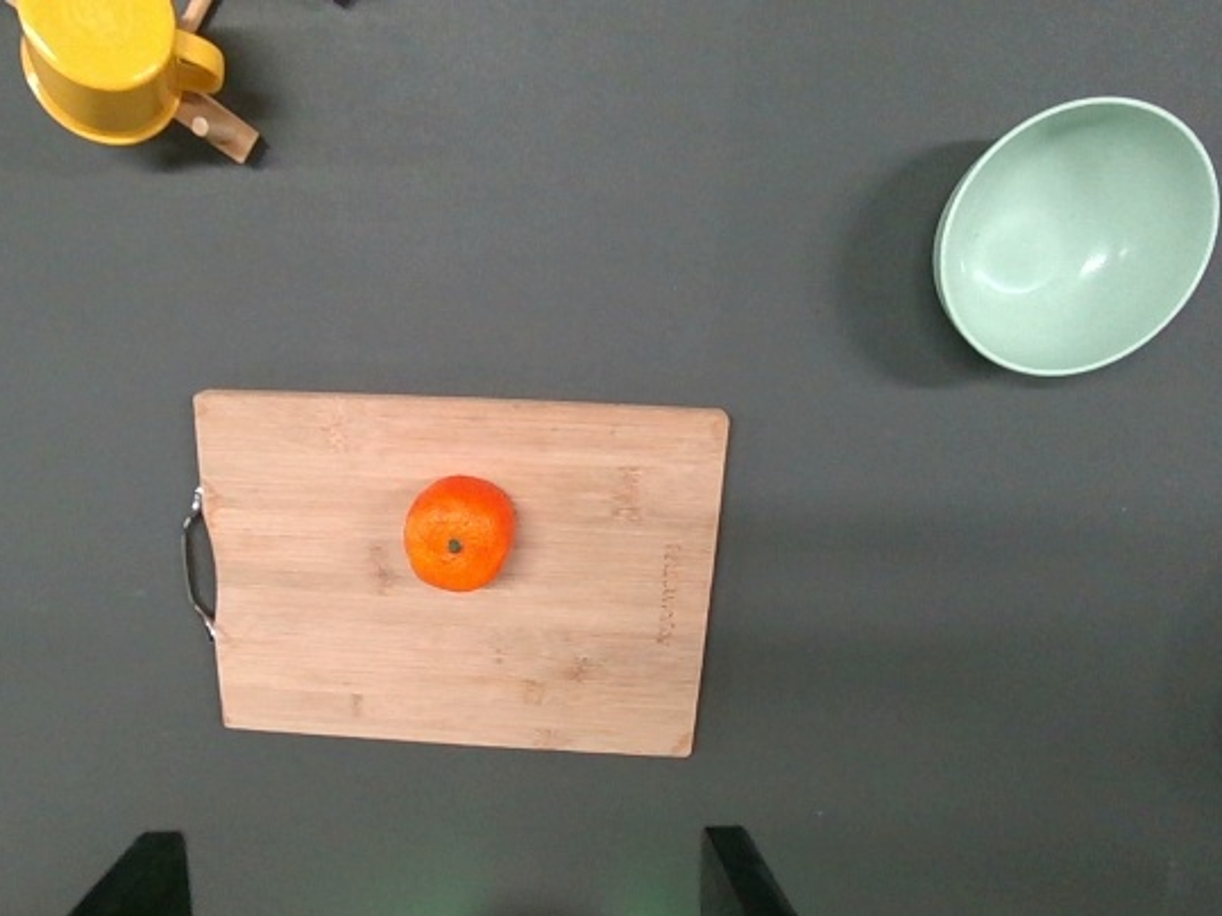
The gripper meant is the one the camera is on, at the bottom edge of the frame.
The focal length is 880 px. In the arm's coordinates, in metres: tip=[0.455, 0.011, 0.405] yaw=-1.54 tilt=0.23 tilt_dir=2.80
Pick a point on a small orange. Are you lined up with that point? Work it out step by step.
Small orange: pixel (463, 520)
Spot straight below the gripper: (540, 458)
Offset right in the picture ~ -0.042 m
Offset up in the picture ~ -0.026 m
Picture right, in the arm's axes = (cos(yaw), sin(yaw)) = (cos(-1.54), sin(-1.54)) = (0.031, -1.000)
Picture up, in the arm's axes = (-sin(yaw), cos(yaw)) = (1.000, 0.031)
Move = offset right * picture right + offset up * picture up = -0.042 * (0.031, -1.000) + (-0.026) * (1.000, 0.031) = (-0.027, 0.041) m
Target = tip + move = (0.455, 0.011) + (-0.027, 0.041) = (0.428, 0.052) m
Length of the move = sqrt((-0.027)**2 + 0.041**2) = 0.049 m
Lined up (within 0.02 m)? 0.049 >= 0.02, so no
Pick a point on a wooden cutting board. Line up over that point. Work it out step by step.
Wooden cutting board: pixel (574, 656)
Spot straight below the gripper: (540, 458)
Offset right in the picture ~ 0.022 m
Offset up in the picture ~ -0.135 m
Picture right, in the arm's axes = (cos(yaw), sin(yaw)) = (cos(-1.54), sin(-1.54)) = (0.031, -1.000)
Picture up, in the arm's axes = (-sin(yaw), cos(yaw)) = (1.000, 0.031)
Move = offset right * picture right + offset up * picture up = 0.022 * (0.031, -1.000) + (-0.135) * (1.000, 0.031) = (-0.134, -0.026) m
Target = tip + move = (0.455, 0.011) + (-0.134, -0.026) = (0.321, -0.015) m
Length of the move = sqrt((-0.134)**2 + (-0.026)**2) = 0.136 m
Lined up to begin with (within 0.02 m)? 0.136 >= 0.02, so no
